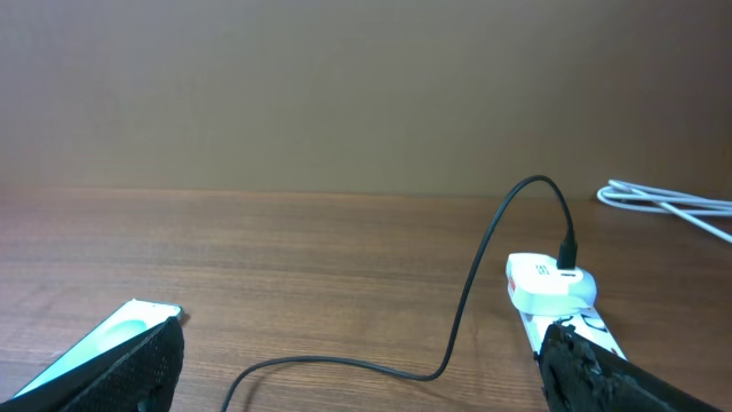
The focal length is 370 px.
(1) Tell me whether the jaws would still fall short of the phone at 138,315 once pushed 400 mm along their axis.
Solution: nope
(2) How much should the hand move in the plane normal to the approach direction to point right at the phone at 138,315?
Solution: Go 224 mm left and 181 mm down.
